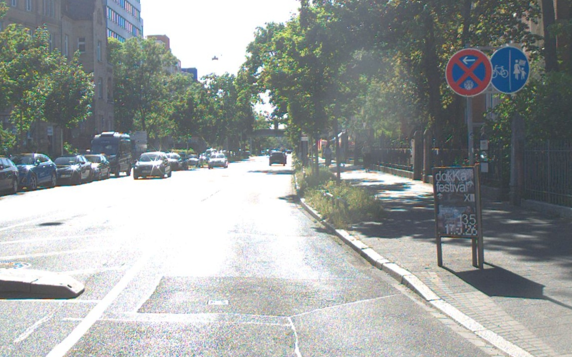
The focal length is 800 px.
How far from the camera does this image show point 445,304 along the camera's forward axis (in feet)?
28.4

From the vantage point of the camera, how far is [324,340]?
6.87 m

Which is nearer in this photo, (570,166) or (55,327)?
(55,327)

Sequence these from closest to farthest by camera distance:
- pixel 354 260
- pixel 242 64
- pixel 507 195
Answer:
pixel 354 260
pixel 507 195
pixel 242 64

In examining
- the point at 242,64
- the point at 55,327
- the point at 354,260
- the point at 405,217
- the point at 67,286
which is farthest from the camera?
the point at 242,64

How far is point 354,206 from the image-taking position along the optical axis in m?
17.9

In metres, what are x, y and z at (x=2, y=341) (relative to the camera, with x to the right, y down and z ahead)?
(-2.27, 1.25, 6.38)

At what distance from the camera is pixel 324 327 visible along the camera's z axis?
7.16 m

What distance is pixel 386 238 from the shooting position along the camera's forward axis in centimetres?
1381

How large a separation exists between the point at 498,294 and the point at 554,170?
8.44m

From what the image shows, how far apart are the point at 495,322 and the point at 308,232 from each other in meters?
8.49

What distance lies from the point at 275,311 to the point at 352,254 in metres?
5.00

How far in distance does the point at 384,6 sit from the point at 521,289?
19151 millimetres

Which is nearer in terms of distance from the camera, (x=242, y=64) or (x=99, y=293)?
(x=99, y=293)

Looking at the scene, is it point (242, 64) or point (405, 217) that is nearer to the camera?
point (405, 217)

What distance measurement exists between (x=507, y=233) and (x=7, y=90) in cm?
2512

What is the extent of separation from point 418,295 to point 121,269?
3919mm

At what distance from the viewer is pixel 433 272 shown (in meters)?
10.2

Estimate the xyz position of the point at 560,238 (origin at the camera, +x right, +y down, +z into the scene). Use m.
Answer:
(4.14, 0.86, 12.40)

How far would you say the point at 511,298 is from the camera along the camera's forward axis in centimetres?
851

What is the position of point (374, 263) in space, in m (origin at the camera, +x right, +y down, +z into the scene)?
(1.30, 1.19, 11.95)

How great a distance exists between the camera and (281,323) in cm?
748

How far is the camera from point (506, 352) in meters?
6.57
